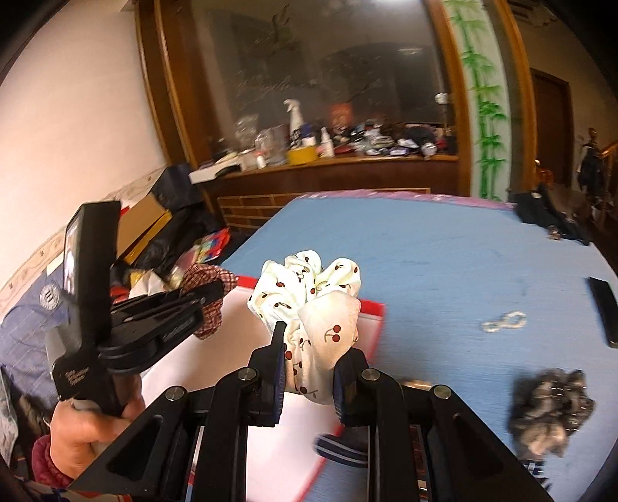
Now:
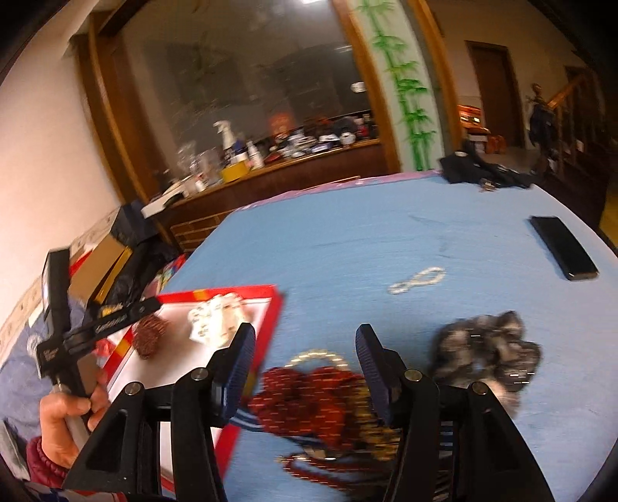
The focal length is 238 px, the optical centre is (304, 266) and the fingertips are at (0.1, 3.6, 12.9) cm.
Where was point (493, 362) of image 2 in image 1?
[561, 410]
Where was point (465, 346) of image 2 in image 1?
[549, 396]
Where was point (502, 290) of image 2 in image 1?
[565, 345]
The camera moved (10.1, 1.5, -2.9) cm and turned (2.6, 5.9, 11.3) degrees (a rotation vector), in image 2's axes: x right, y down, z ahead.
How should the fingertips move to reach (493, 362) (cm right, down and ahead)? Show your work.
Match in image 1: (561, 410)
Lens distortion: too large to triangulate
Estimated depth: about 11.8 cm
Right of the camera: about 13.4 cm
Down from the camera: about 6.7 cm
From the fingertips = (right, down, depth) - fingertips = (13.4, 6.7, 11.8) - (0.1, 3.6, 12.9) = (13.3, 3.1, -1.1) cm
Between the fingers? no
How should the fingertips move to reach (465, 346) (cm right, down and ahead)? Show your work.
Match in image 1: (549, 396)
Lens distortion: too large to triangulate
Estimated depth: about 13.9 cm
Right of the camera: about 11.8 cm
Down from the camera: about 5.9 cm
From the fingertips = (right, down, depth) - fingertips = (11.8, 5.9, 13.9) - (0.1, 3.6, 12.9) = (11.7, 2.3, 1.0) cm
Between the fingers? no
